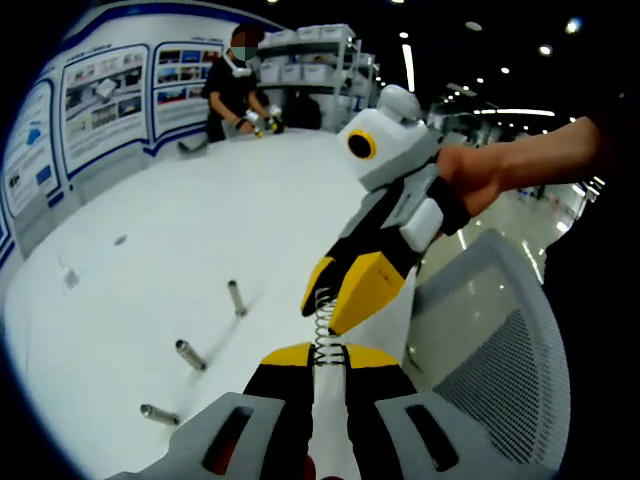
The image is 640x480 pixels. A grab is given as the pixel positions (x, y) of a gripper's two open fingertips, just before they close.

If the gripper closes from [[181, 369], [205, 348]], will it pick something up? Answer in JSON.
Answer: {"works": true}

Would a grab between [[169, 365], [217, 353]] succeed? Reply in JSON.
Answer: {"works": true}

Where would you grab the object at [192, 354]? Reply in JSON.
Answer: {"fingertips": [[180, 362], [202, 350]]}

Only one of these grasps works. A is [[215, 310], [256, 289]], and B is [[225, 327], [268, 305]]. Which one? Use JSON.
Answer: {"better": "A", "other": "misses"}

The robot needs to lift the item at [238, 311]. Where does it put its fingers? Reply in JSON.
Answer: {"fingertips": [[216, 308], [256, 292]]}

